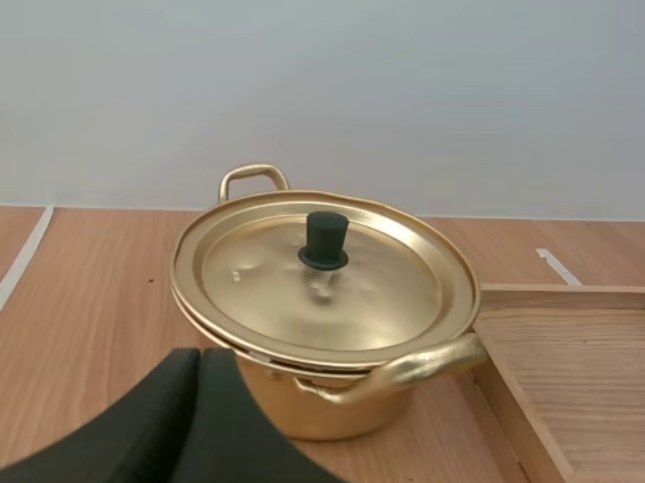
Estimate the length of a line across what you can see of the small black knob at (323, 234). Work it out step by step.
Real size ≈ 3.2 cm
Edge pixels: (323, 211), (323, 270)
Size in pixels = 270 - 211 = 59 px
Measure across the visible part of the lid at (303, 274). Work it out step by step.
Real size ≈ 16.6 cm
Edge pixels: (183, 233), (467, 330)
Size in pixels = sqrt((467 - 183)^2 + (330 - 233)^2) = 300 px
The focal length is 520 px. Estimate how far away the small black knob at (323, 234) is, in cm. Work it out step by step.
Distance = focal length * real size / size in pixels = 520 * 3.2 / 59 = 28.2 cm
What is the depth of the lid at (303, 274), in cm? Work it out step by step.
Distance = focal length * real size / size in pixels = 520 * 16.6 / 300 = 28.8 cm
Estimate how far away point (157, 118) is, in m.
0.45
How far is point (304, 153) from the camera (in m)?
0.47
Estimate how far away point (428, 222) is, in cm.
50.2
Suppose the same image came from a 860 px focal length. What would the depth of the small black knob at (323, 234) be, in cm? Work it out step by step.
Distance = focal length * real size / size in pixels = 860 * 3.2 / 59 = 46.6 cm
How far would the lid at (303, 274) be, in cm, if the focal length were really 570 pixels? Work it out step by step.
Distance = focal length * real size / size in pixels = 570 * 16.6 / 300 = 31.5 cm
